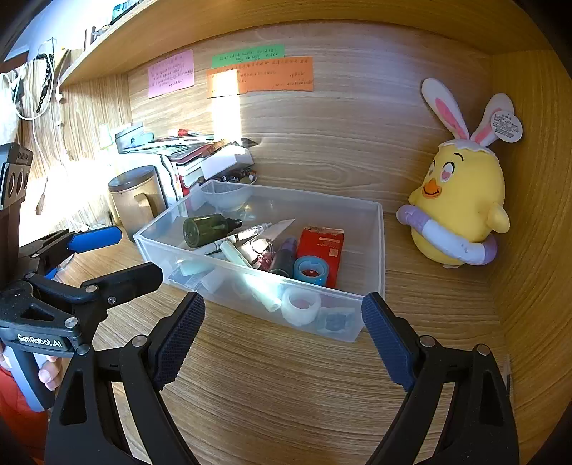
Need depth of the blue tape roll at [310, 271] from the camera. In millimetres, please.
244 mm, roughly.
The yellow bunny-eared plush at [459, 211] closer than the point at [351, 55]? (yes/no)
yes
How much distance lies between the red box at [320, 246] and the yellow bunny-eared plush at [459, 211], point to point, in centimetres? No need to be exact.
My estimate is 18 cm.
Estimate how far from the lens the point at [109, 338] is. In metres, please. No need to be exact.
It's roughly 0.18 m from the lens.
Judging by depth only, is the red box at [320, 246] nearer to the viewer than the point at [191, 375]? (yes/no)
no
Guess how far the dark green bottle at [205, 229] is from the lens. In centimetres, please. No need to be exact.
The dark green bottle at [205, 229] sits about 27 cm away.
